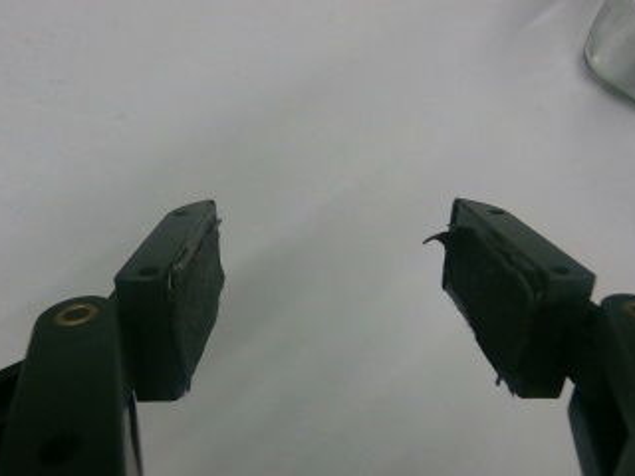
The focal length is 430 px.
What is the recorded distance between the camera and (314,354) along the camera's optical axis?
0.164 m

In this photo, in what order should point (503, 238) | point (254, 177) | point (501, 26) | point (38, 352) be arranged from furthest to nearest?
point (501, 26) > point (254, 177) > point (503, 238) > point (38, 352)

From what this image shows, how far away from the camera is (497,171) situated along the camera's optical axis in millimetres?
197

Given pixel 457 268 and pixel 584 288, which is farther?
pixel 457 268

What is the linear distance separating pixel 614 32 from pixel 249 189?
0.207 meters

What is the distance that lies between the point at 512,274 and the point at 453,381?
0.106m

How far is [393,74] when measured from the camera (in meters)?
0.199

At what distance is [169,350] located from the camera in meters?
0.073

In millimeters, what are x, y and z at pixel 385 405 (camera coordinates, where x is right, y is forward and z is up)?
(26, 165, -64)

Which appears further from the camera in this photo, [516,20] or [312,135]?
[516,20]

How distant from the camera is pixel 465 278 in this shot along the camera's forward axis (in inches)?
3.80

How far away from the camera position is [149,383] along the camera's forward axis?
0.075 m

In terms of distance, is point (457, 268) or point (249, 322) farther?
point (249, 322)

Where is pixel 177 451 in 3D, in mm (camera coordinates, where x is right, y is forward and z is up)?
(-49, 148, -75)

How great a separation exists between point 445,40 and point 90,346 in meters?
0.206

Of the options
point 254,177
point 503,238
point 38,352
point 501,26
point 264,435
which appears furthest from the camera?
point 501,26

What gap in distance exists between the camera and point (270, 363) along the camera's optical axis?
16.1 centimetres

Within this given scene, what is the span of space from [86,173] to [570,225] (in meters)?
0.207

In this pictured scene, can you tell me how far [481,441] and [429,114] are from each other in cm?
13.9

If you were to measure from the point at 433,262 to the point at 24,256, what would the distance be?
0.158 m

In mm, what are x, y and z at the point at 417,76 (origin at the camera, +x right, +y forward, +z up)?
(46, 201, 75)

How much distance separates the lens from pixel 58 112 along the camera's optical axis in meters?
0.168

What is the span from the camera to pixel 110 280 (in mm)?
157
